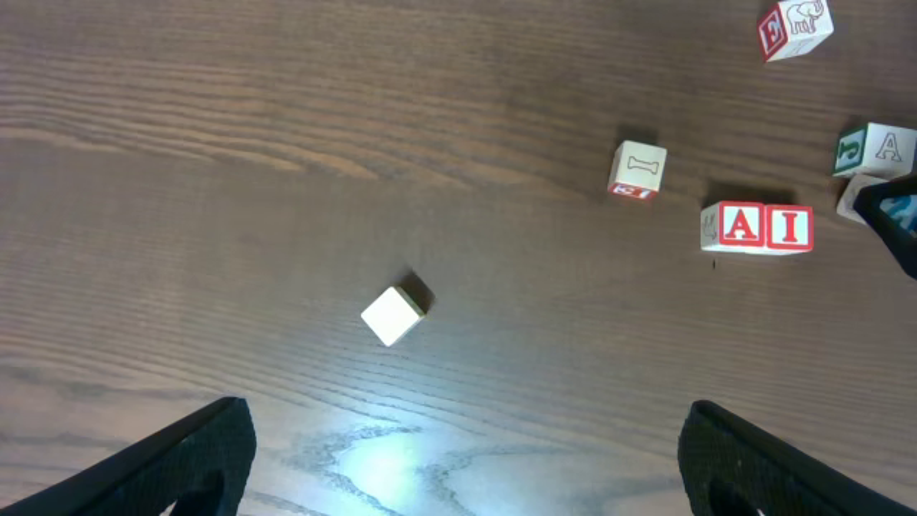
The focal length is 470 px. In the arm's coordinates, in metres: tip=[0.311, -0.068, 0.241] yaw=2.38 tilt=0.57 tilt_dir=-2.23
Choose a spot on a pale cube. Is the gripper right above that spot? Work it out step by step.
Pale cube: pixel (877, 148)
Spot straight below the gripper: (482, 340)
Gap right in the image ≈ 0.260 m
Gap up in the image ≈ 0.129 m
Image right, in the arm's axes = (cos(yaw), sin(yaw)) = (cos(2.38), sin(2.38)) = (-0.724, 0.690)
Image up, in the arm's axes = (-sin(yaw), cos(yaw)) = (-0.690, -0.724)
Move = gap right * image right + gap up * image up = 0.260 * (-0.724, 0.690) + 0.129 * (-0.690, -0.724) = (-0.277, 0.086) m
Goal = tip + move = (0.311, -0.068) + (-0.277, 0.086) = (0.034, 0.018) m
Length of the move = sqrt((-0.277)^2 + 0.086^2) = 0.290 m
Lined up (within 0.02 m)? 0.290 >= 0.02, so no
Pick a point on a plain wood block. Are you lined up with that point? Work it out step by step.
Plain wood block: pixel (638, 165)
Spot straight below the gripper: (482, 340)
Gap right in the image ≈ 0.106 m
Gap up in the image ≈ 0.121 m
Image right, in the arm's axes = (cos(yaw), sin(yaw)) = (cos(2.38), sin(2.38)) = (-0.724, 0.690)
Image up, in the arm's axes = (-sin(yaw), cos(yaw)) = (-0.690, -0.724)
Move = gap right * image right + gap up * image up = 0.106 * (-0.724, 0.690) + 0.121 * (-0.690, -0.724) = (-0.160, -0.014) m
Goal = tip + move = (0.311, -0.068) + (-0.160, -0.014) = (0.151, -0.082) m
Length of the move = sqrt((-0.160)^2 + (-0.014)^2) = 0.161 m
Lined up (within 0.02 m)? 0.161 >= 0.02, so no
